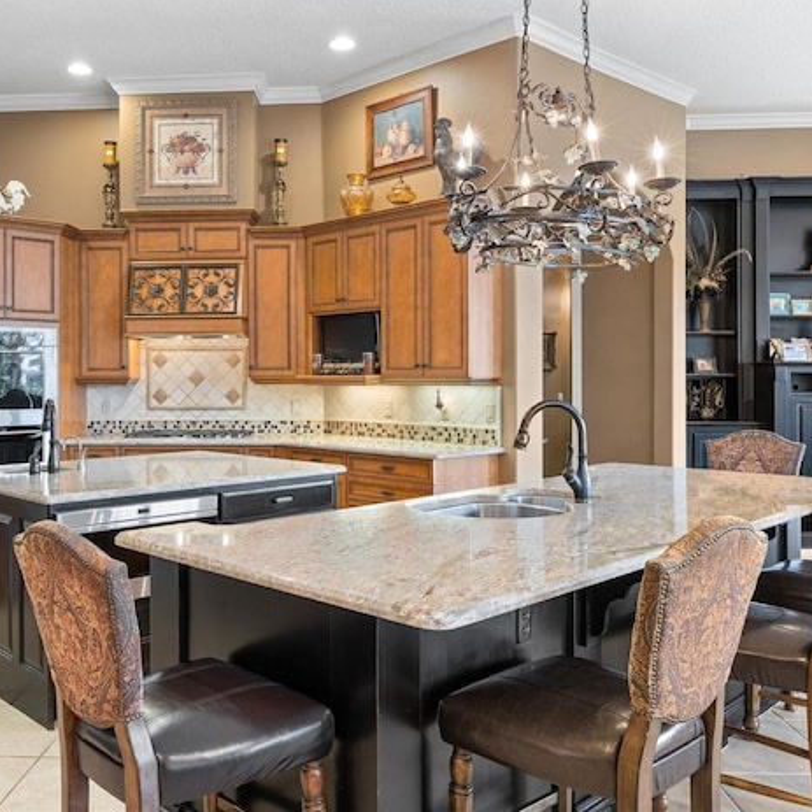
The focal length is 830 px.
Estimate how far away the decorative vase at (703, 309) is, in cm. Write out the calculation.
Edges: (704, 292), (704, 332)
Actual span: about 33.0 cm
Span in pixels = 332 - 292 = 40 px
Distance from the camera = focal length * actual span / span in pixels = 830 * 33.0 / 40 = 684.8 cm
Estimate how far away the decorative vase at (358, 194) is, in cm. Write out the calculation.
Edges: (356, 172), (356, 216)
Actual span: about 31.5 cm
Span in pixels = 216 - 172 = 44 px
Distance from the camera = focal length * actual span / span in pixels = 830 * 31.5 / 44 = 594.2 cm
